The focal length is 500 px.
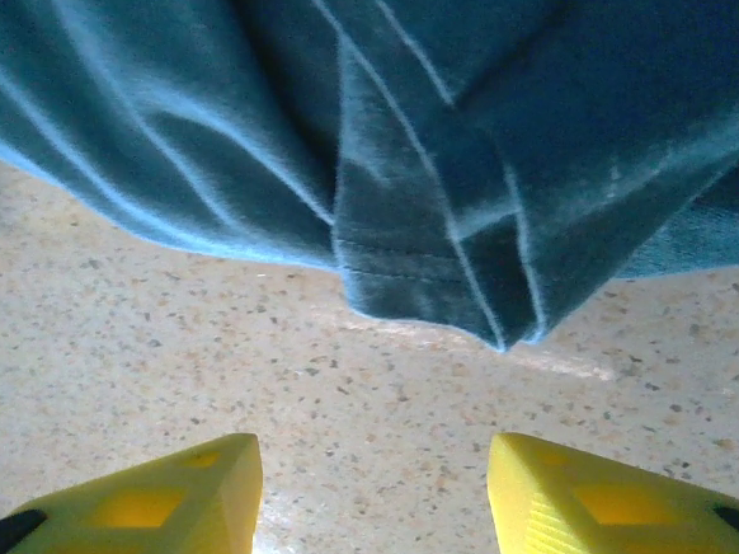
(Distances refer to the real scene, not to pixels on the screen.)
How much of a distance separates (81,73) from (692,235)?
0.470ft

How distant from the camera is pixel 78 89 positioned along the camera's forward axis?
12.2 centimetres

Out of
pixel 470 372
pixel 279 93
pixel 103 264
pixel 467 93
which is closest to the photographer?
pixel 467 93

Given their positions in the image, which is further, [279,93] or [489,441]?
[489,441]

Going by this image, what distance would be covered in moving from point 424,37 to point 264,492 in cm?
18.3

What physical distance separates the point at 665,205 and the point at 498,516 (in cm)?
6.5

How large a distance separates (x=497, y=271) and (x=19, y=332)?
23.3 cm

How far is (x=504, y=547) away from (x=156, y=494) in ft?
0.190

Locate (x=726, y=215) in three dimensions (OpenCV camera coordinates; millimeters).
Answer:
(68, -12, 94)

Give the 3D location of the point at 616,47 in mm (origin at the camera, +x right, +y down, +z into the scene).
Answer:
(42, -39, 83)

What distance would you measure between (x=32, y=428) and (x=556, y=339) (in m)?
0.280

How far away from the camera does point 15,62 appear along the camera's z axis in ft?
0.400

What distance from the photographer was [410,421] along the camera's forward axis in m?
0.156

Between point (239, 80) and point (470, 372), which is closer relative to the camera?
point (239, 80)

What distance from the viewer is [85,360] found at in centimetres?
21.9

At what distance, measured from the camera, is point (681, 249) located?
101 mm

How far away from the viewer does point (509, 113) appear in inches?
3.48

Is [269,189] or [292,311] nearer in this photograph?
[269,189]

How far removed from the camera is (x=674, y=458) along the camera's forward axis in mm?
126

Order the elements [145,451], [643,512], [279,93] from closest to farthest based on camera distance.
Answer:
[643,512] → [279,93] → [145,451]

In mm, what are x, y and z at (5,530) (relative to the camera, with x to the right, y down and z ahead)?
(-45, 31, 60)

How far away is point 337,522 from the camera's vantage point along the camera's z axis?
19.2 centimetres

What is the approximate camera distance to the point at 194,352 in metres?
0.185
